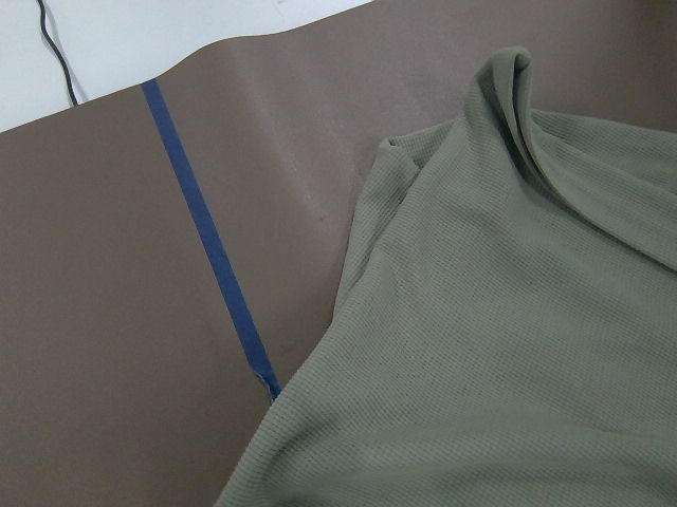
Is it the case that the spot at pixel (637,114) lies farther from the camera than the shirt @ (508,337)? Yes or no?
Yes
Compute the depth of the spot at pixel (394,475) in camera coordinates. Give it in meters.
0.238 m
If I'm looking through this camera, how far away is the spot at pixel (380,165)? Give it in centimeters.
29.5 cm
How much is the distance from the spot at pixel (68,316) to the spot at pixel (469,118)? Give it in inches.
10.2 in
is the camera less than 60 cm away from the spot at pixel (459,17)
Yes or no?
Yes
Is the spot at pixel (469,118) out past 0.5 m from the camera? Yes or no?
No
